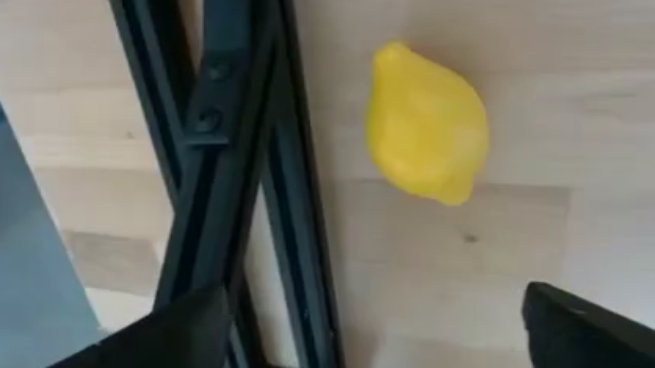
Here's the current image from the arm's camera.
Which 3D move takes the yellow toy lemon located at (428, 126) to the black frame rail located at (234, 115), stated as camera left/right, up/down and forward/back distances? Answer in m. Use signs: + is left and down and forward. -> [0.07, 0.00, -0.01]
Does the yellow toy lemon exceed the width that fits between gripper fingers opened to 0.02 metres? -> yes
